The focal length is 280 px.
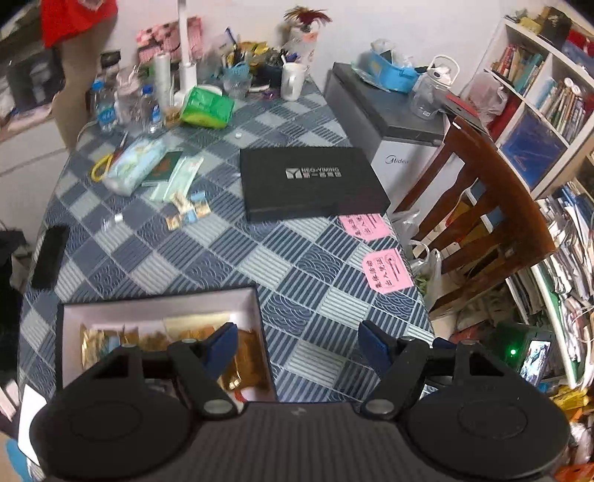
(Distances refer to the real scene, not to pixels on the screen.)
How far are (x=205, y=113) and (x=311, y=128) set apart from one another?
31.4cm

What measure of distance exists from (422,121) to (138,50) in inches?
41.35

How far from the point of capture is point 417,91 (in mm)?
783

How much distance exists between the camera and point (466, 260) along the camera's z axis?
683mm

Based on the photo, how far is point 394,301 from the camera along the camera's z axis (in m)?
0.522

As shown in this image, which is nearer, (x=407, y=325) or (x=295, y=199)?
(x=407, y=325)

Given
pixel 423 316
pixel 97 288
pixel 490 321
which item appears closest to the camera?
pixel 97 288

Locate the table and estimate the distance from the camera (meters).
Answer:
[297,266], 0.526 meters

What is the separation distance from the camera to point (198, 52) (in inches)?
28.91

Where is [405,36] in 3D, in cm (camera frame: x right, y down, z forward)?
(48.7, -102.1, 88.1)

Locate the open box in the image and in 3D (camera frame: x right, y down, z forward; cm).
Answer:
(70, 319), at (-35.5, 9.1, 31.6)

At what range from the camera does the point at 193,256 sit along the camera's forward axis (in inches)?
19.69

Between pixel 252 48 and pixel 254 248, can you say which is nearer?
pixel 254 248

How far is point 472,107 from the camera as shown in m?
1.138

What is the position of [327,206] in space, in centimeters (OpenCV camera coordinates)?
(6.1, -11.3, 57.1)

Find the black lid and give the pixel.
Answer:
(312, 181)

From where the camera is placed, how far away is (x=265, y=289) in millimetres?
493

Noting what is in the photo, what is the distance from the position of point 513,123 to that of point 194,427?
1.626 metres

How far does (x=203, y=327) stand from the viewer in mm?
404

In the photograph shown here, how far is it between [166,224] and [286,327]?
320 millimetres
